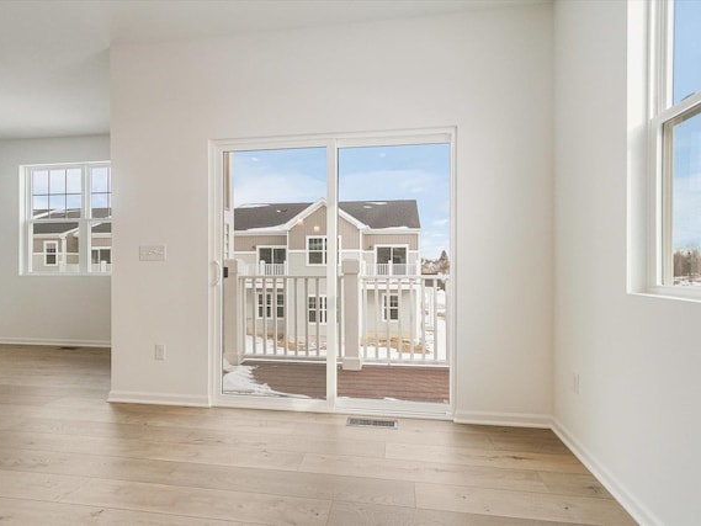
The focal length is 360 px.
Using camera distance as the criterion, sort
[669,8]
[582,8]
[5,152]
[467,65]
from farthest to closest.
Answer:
[5,152] > [467,65] > [582,8] > [669,8]

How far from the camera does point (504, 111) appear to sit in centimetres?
247

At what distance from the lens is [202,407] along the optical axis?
2.73 meters

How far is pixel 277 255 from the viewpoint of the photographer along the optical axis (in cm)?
304

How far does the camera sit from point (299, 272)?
2942 mm

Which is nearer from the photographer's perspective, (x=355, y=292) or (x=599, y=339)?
(x=599, y=339)

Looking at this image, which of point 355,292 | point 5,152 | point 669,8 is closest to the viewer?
point 669,8

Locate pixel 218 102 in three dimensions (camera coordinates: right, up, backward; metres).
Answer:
(-1.01, 1.23, -2.75)

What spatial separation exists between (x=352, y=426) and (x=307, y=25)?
9.40ft

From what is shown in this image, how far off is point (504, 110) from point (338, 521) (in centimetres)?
258

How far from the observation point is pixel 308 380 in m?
3.18

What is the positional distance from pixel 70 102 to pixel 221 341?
330cm

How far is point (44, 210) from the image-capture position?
497 centimetres

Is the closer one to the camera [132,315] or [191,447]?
[191,447]

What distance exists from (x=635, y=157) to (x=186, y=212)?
2.81 metres

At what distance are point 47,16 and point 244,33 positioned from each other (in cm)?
137

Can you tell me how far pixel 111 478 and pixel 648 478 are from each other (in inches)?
96.8

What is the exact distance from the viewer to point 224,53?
108 inches

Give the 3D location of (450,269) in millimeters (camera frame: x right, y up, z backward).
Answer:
(715, -45, -2587)

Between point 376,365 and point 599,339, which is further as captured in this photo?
point 376,365

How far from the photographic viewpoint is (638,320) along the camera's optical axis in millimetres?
1565

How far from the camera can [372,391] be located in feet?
9.76

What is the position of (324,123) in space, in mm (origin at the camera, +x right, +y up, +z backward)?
(-192, 1025, -2643)
